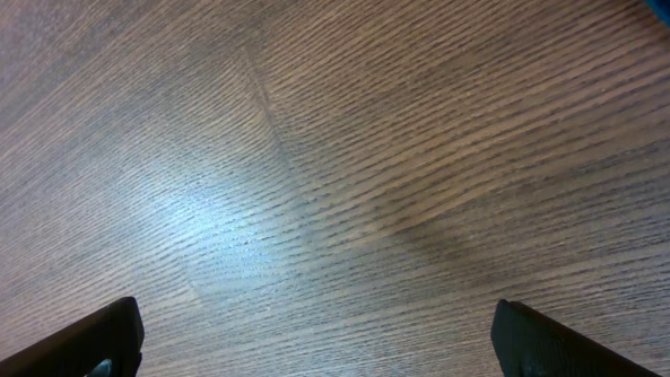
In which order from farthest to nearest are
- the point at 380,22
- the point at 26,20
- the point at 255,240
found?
the point at 26,20
the point at 255,240
the point at 380,22

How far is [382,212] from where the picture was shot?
14.7cm

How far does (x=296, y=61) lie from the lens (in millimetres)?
154

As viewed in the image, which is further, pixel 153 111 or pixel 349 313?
pixel 153 111

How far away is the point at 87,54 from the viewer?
0.198 m

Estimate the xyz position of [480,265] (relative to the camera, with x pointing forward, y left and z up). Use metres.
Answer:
(0.136, -0.053, -0.028)

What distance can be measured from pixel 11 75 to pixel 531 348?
12.03 inches

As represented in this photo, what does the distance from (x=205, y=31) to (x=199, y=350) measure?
0.159 metres

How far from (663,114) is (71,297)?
297mm

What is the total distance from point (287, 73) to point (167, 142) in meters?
0.074

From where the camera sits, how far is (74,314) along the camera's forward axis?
0.221m

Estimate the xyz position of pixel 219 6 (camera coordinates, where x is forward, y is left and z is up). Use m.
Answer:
(0.165, 0.053, 0.084)

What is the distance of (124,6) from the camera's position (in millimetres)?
186

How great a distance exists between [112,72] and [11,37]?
0.304 feet

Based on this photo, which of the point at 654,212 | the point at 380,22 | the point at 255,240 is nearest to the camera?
the point at 654,212

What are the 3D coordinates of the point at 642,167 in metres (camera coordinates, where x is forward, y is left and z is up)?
(0.116, -0.096, 0.007)

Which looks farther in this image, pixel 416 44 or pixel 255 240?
pixel 255 240

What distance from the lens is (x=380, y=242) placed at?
0.148m

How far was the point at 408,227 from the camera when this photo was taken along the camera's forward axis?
144 mm

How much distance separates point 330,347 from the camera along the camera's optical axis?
0.160 metres

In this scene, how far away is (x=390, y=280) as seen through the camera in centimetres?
14.8

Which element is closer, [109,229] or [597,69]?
[597,69]

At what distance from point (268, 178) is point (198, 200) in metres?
0.042
